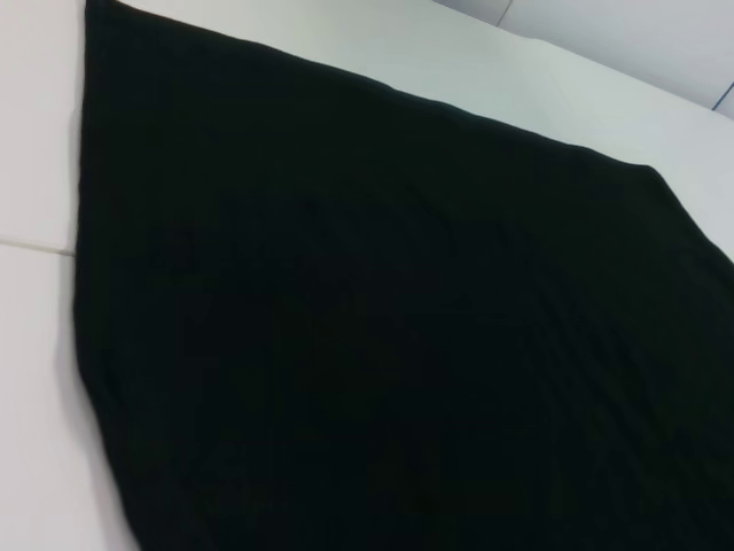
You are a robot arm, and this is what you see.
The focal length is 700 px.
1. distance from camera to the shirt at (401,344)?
about 12.8 in
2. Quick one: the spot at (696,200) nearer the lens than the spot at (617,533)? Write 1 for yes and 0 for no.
0
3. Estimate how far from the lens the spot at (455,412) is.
about 12.0 in
